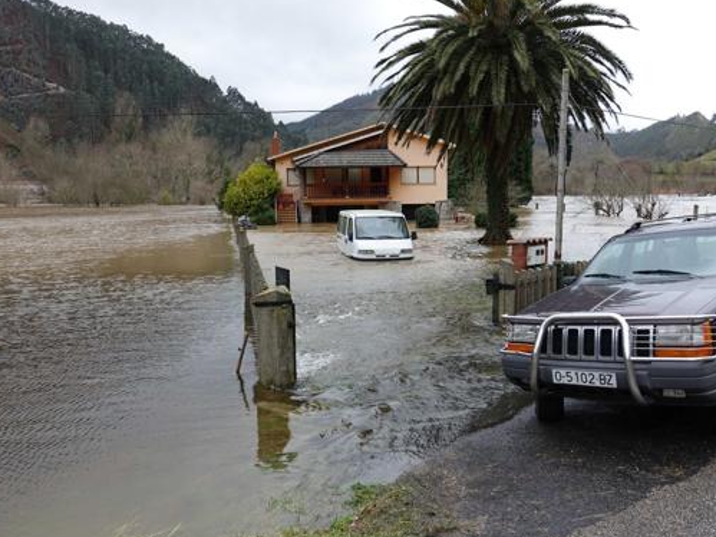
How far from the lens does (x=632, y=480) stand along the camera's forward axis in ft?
15.0

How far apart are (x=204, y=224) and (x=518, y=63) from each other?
3090 centimetres

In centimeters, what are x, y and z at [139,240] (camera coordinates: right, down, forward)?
(-1058, -136, 3365)

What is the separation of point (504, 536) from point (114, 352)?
807 centimetres

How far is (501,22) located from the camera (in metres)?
20.9

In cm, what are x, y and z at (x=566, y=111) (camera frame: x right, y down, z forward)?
(396, -299, 1283)

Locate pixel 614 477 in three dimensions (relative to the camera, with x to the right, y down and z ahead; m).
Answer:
(1.78, 1.45, 4.66)

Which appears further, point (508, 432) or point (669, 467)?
point (508, 432)

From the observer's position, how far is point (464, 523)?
418 centimetres

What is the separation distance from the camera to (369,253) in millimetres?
21130

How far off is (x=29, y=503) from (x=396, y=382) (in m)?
4.01

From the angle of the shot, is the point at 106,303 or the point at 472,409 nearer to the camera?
the point at 472,409

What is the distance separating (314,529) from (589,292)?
10.0ft

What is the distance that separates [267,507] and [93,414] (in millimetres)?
3472

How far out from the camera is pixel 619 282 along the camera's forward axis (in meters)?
6.07

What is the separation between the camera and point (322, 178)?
144 ft

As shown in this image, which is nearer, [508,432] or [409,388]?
[508,432]

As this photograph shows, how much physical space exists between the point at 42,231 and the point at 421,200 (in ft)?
74.7

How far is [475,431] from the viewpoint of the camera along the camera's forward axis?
6.12 metres

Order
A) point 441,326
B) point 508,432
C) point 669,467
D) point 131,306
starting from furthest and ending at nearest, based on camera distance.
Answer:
point 131,306 → point 441,326 → point 508,432 → point 669,467

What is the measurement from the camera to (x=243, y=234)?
2289 centimetres

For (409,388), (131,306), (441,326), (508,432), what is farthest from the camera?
(131,306)

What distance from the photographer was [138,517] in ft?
16.4
